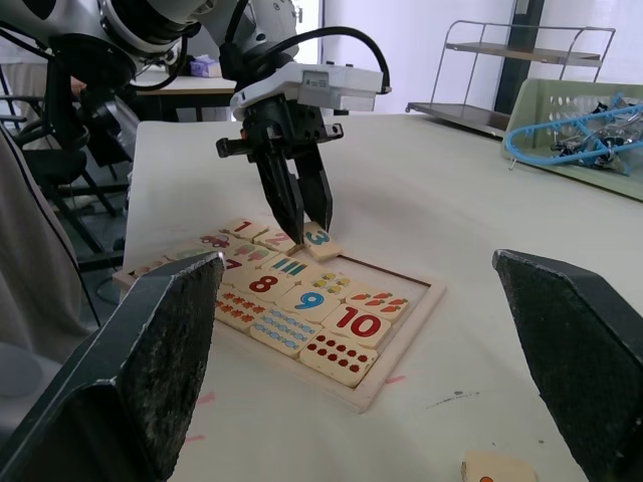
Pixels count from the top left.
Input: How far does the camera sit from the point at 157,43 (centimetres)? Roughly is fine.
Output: 33
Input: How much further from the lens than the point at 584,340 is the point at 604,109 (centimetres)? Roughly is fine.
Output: 49
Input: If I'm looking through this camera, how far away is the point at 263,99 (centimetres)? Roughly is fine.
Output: 28
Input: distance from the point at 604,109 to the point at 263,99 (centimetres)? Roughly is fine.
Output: 54
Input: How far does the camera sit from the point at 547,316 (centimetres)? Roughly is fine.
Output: 8
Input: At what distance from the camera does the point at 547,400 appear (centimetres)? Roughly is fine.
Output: 8
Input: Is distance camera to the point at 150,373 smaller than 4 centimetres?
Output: No.
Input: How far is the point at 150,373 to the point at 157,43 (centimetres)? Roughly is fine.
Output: 34
